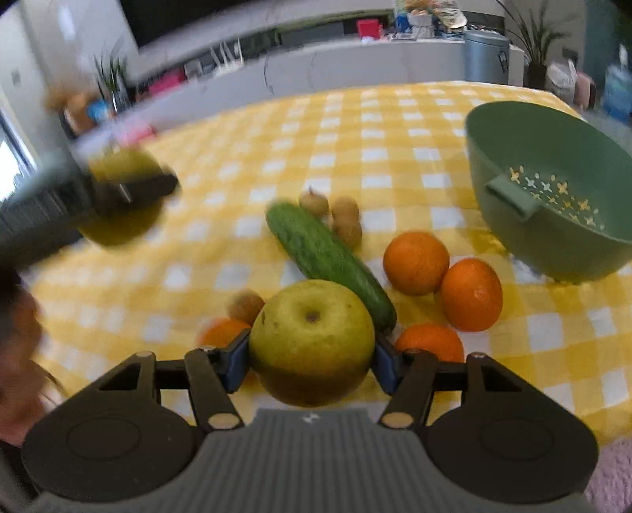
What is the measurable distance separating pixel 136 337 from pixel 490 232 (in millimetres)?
321

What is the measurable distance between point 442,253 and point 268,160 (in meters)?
0.257

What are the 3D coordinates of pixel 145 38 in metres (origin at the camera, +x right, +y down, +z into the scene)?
(-1.070, -1.468, 1.244)

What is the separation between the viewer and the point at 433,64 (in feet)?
3.979

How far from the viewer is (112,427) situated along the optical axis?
0.151ft

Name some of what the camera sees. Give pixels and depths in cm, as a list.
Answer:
- apple (312, 339): 10.3 cm

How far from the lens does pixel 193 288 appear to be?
0.817ft

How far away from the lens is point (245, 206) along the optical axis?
304 millimetres

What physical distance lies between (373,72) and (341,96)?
1.177m

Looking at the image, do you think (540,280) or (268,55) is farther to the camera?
(268,55)

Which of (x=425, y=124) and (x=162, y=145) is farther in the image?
(x=162, y=145)

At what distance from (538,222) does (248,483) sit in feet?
0.585

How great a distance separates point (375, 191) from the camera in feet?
0.899

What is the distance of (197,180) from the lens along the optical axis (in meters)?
0.370

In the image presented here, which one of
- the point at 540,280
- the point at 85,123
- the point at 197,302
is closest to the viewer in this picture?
the point at 540,280

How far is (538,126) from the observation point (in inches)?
8.07

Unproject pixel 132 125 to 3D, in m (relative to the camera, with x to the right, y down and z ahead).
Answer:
(-1.243, -0.980, 1.613)

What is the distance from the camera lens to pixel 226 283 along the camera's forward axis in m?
0.243
